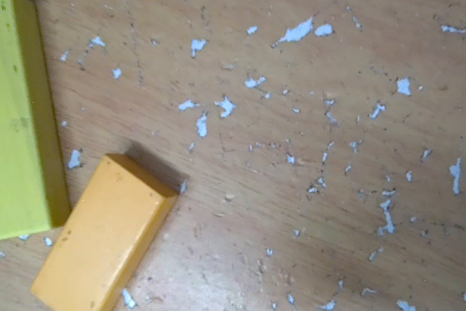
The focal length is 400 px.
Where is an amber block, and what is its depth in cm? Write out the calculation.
Pixel: (104, 240)
Endpoints: (66, 221), (139, 263)
Size in the image = √((139 − 66)² + (263 − 221)²) = 84 px
Actual size ≈ 3.2 cm
Distance from the camera = focal length × actual size ÷ size in the image = 400 × 3.2 ÷ 84 = 15.2 cm
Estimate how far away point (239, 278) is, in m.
0.162
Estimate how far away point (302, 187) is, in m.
0.158
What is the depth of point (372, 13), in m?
0.153
